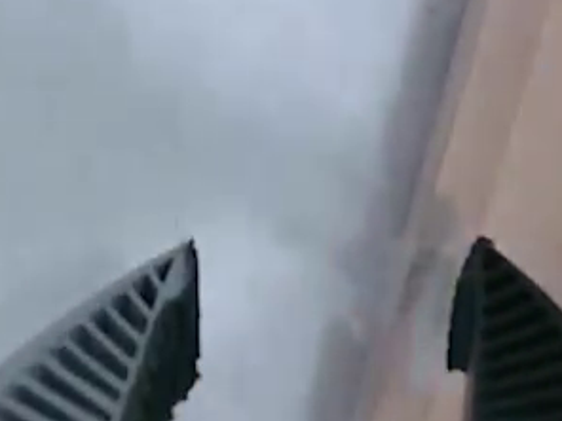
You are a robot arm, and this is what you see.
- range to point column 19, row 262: 13.4 cm
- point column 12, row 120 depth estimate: 12.8 cm
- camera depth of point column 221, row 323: 13.9 cm
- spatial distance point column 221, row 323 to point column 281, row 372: 1.3 cm
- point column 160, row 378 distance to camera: 10.6 cm
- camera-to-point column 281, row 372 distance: 14.2 cm
